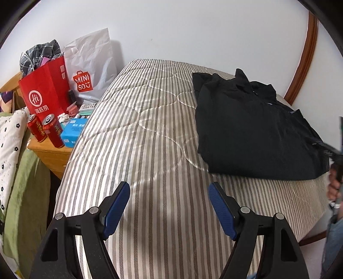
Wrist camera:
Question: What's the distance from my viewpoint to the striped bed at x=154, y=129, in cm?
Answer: Around 20.9 centimeters.

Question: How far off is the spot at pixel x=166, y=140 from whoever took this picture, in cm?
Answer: That's 19.7 centimeters.

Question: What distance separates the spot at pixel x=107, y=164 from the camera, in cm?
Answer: That's 15.7 centimeters.

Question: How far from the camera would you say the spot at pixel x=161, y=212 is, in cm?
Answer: It's roughly 13.0 centimeters from the lens.

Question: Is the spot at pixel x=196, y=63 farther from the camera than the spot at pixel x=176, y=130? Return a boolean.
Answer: true

